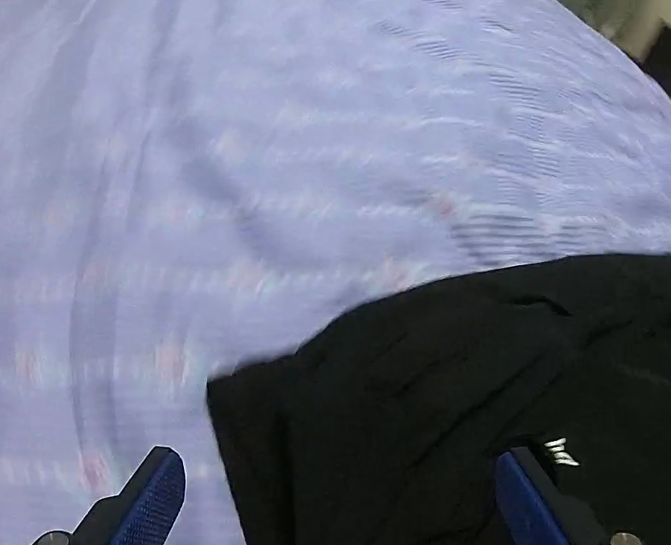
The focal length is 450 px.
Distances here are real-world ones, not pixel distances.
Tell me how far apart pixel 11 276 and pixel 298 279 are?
0.176 meters

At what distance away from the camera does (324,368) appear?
0.205m

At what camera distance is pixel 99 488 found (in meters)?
0.167

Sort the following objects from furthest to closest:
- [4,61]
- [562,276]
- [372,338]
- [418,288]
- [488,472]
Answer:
[4,61] > [562,276] > [418,288] > [372,338] > [488,472]

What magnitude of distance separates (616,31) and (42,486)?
2.704 meters

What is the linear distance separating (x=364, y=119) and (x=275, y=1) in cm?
27.1

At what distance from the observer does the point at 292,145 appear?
309 millimetres

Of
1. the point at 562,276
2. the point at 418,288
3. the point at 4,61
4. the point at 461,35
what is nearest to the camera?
the point at 418,288

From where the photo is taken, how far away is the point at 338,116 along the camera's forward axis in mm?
338

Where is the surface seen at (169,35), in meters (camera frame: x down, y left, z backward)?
(-0.243, 0.164, -0.389)

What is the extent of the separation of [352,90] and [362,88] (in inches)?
0.45

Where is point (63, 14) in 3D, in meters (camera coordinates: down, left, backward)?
(-0.351, 0.348, -0.439)

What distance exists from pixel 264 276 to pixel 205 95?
18.0cm

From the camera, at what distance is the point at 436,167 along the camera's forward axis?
320 mm

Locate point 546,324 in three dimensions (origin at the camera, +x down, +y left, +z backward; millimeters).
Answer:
(29, -129, -253)

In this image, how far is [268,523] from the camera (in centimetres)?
16.4

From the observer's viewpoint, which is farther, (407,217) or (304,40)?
(304,40)

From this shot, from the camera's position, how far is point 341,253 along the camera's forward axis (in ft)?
0.855

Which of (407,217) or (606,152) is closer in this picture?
(407,217)

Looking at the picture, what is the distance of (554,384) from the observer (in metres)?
0.223

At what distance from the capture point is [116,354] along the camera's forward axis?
0.205 metres

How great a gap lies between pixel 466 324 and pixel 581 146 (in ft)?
0.948

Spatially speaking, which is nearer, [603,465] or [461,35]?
[603,465]
